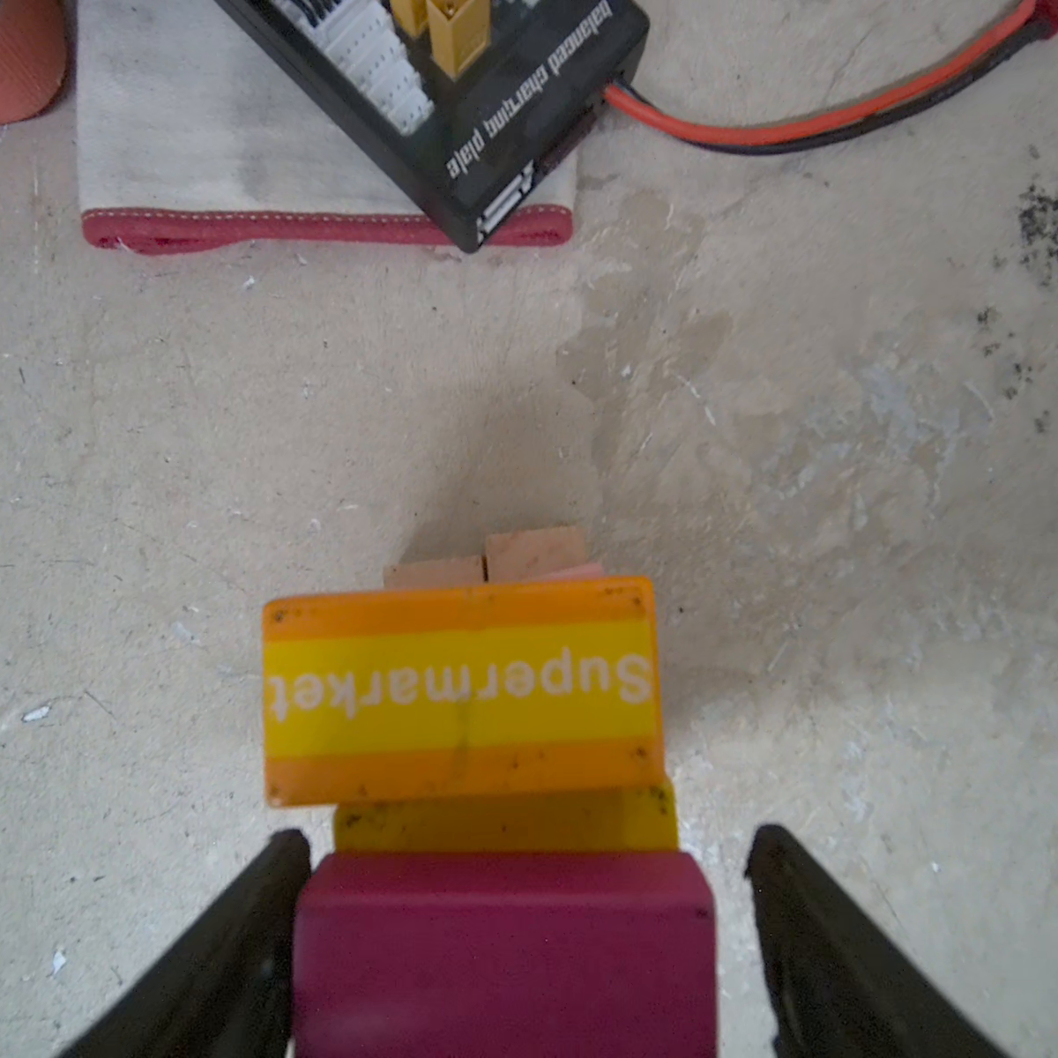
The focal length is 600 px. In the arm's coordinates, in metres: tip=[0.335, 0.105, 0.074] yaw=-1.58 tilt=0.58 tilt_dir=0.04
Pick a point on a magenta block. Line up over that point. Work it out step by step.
Magenta block: at (519, 953)
Where the gripper would land: (519, 866)
Gap right in the image: about 0.001 m
Gap up in the image: about -0.001 m
Image right, in the arm's axes = (cos(yaw), sin(yaw)) = (cos(-1.58), sin(-1.58)) = (-0.009, -1.000)
Image up, in the arm's axes = (-sin(yaw), cos(yaw)) = (1.000, -0.009)
Move = gap right * image right + gap up * image up = 0.001 * (-0.009, -1.000) + (-0.001) * (1.000, -0.009) = (-0.001, -0.001) m
New position = tip + move = (0.335, 0.105) + (-0.001, -0.001) = (0.334, 0.104) m
Distance to move = sqrt((-0.001)^2 + (-0.001)^2) = 0.001 m
Lined up already (within 0.02 m)? 0.001 < 0.02, so yes
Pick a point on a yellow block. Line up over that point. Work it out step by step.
Yellow block: at (590, 821)
Where the gripper would land: (519, 866)
Gap right in the image: about 0.011 m
Gap up in the image: about 0.009 m
Image right, in the arm's axes = (cos(yaw), sin(yaw)) = (cos(-1.58), sin(-1.58)) = (-0.009, -1.000)
Image up, in the arm's axes = (-sin(yaw), cos(yaw)) = (1.000, -0.009)
Move = gap right * image right + gap up * image up = 0.011 * (-0.009, -1.000) + 0.009 * (1.000, -0.009) = (0.009, -0.011) m
New position = tip + move = (0.335, 0.105) + (0.009, -0.011) = (0.344, 0.094) m
Distance to move = sqrt(0.009^2 + (-0.011)^2) = 0.014 m
Lined up already (within 0.02 m)? 0.014 < 0.02, so yes
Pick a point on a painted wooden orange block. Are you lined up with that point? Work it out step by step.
Painted wooden orange block: at (489, 689)
Where the gripper would land: (519, 866)
Gap right in the image: about -0.003 m
Gap up in the image: about 0.028 m
Image right, in the arm's axes = (cos(yaw), sin(yaw)) = (cos(-1.58), sin(-1.58)) = (-0.009, -1.000)
Image up, in the arm's axes = (-sin(yaw), cos(yaw)) = (1.000, -0.009)
Move = gap right * image right + gap up * image up = -0.003 * (-0.009, -1.000) + 0.028 * (1.000, -0.009) = (0.028, 0.003) m
New position = tip + move = (0.335, 0.105) + (0.028, 0.003) = (0.363, 0.108) m
Distance to move = sqrt(0.028^2 + 0.003^2) = 0.028 m
Lined up (within 0.02 m)? 0.028 >= 0.02, so no
